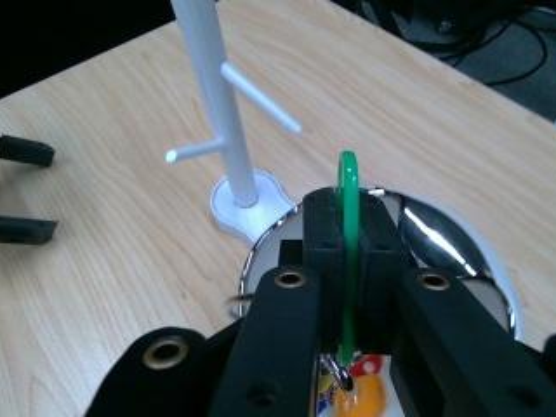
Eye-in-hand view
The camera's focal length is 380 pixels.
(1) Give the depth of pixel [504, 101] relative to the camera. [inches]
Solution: Depth: 14.0 in.
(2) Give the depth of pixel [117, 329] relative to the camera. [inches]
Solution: Depth: 10.8 in.
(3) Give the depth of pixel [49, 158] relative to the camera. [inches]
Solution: Depth: 14.4 in.
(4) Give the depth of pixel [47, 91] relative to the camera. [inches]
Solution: Depth: 17.3 in.
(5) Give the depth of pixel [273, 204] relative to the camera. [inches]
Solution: Depth: 12.0 in.
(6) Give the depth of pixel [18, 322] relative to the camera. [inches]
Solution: Depth: 11.3 in.
